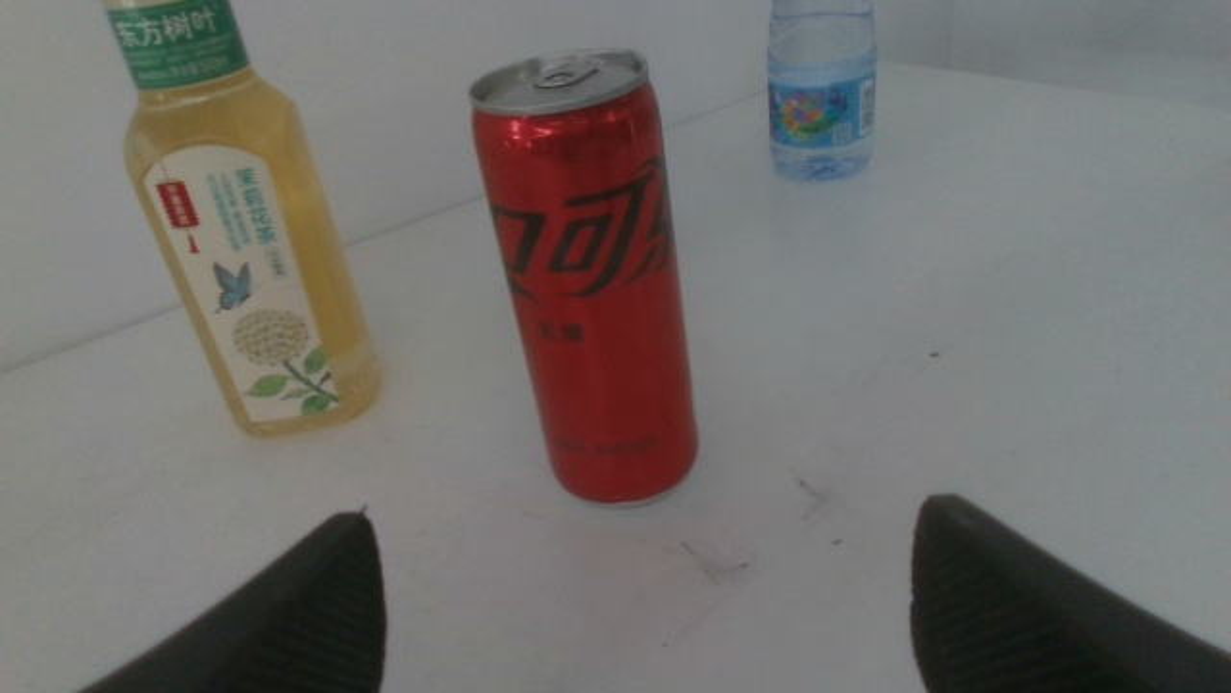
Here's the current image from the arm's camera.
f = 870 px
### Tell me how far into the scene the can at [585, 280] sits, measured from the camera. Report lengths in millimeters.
I'd say 255 millimeters.

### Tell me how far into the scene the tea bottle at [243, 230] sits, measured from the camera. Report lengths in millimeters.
I'd say 323 millimeters.

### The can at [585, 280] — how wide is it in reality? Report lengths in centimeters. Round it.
Something like 5 centimeters.

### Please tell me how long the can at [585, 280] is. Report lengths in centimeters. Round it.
Somewhere around 15 centimeters.

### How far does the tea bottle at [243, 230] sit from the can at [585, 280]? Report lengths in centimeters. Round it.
Roughly 15 centimeters.

